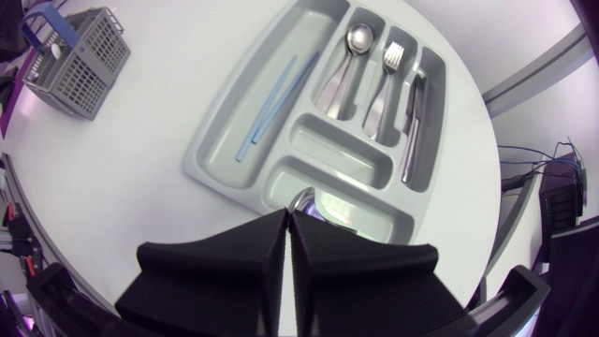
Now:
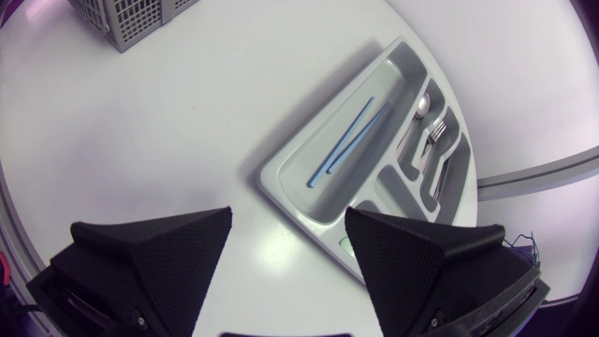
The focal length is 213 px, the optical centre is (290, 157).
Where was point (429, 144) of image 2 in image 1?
[387, 75]
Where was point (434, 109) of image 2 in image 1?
[377, 36]
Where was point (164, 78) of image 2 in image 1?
[121, 123]
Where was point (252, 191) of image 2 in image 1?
[193, 179]
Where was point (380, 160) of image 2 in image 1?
[291, 113]
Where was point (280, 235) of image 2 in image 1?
[224, 209]
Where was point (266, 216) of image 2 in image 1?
[208, 196]
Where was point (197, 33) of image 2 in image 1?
[133, 80]
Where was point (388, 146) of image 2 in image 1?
[299, 95]
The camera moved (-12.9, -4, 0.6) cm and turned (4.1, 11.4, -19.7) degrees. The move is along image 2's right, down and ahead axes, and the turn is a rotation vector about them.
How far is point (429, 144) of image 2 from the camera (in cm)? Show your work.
Same point in image 1: (387, 75)
Lens distortion: too large to triangulate
Estimated depth ≈ 33.8 cm
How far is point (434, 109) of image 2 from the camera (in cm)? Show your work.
Same point in image 1: (377, 36)
Lens distortion: too large to triangulate
Estimated depth ≈ 32.5 cm
